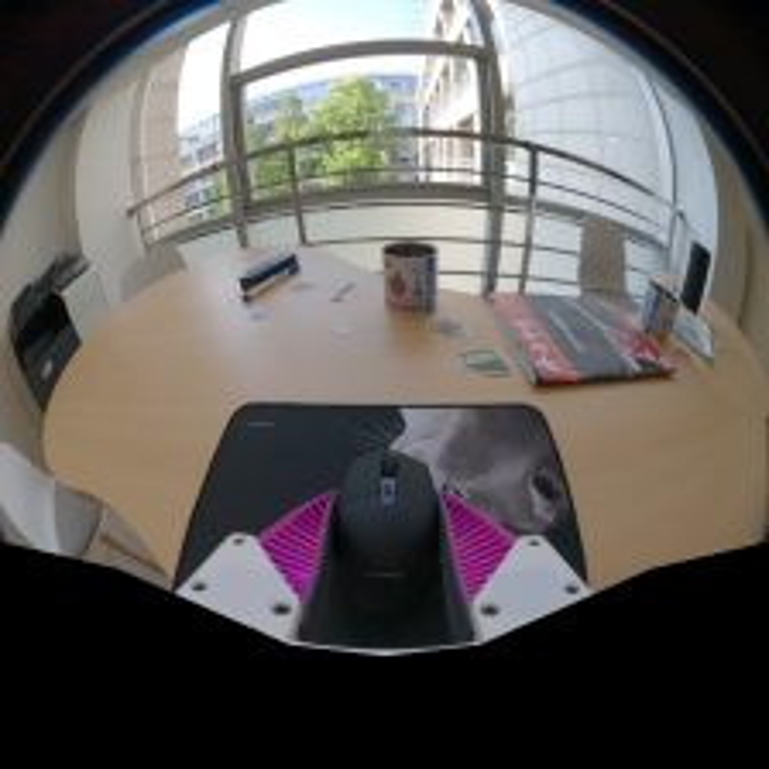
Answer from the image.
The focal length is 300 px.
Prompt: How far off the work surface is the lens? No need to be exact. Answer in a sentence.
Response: It's 21 cm up.

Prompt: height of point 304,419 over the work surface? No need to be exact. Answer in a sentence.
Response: It's 0 cm up.

